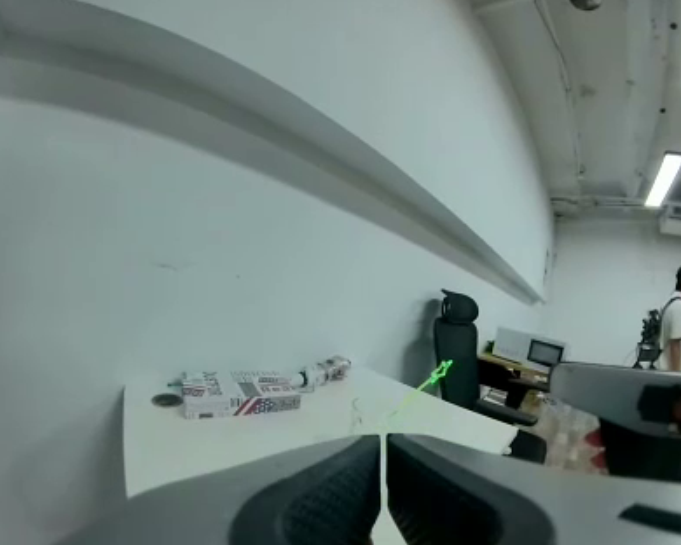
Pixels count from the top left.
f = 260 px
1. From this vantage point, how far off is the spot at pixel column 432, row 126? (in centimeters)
101.0 centimeters
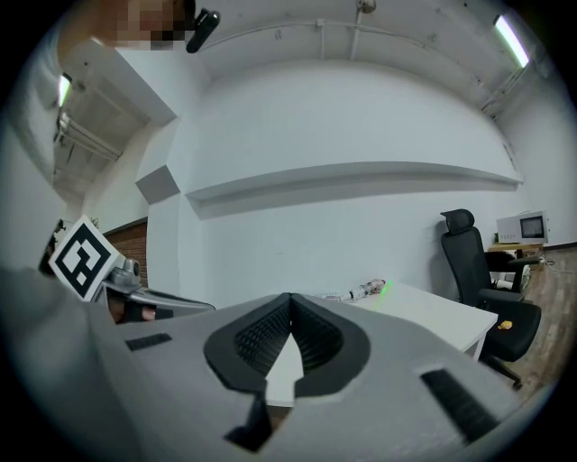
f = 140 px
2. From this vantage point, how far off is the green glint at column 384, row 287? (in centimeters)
65.2 centimeters
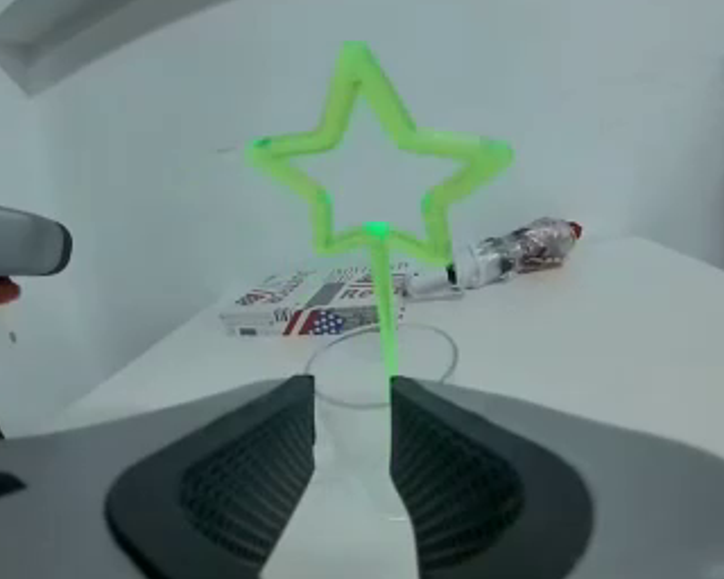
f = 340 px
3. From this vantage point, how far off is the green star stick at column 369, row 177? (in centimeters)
56.9 centimeters
